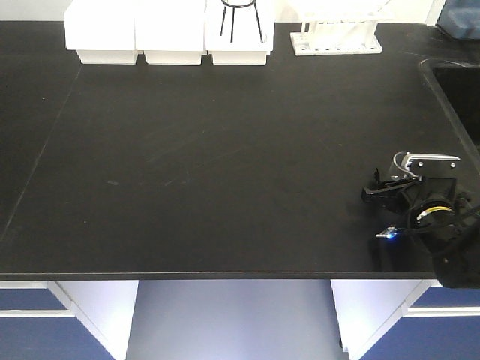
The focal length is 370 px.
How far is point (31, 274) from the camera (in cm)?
55.7
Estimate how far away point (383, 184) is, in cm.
60.0
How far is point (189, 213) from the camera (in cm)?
62.0
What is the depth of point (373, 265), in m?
0.565
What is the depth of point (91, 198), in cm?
64.1
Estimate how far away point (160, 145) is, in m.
0.725
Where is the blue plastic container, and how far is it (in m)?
(460, 19), 0.954 m
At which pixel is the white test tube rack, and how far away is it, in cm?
(336, 27), 92.1 cm
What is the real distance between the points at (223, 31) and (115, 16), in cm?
29.4
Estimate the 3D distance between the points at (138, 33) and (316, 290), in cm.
101.9
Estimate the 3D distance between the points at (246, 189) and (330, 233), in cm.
16.2
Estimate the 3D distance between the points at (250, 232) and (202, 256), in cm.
8.8
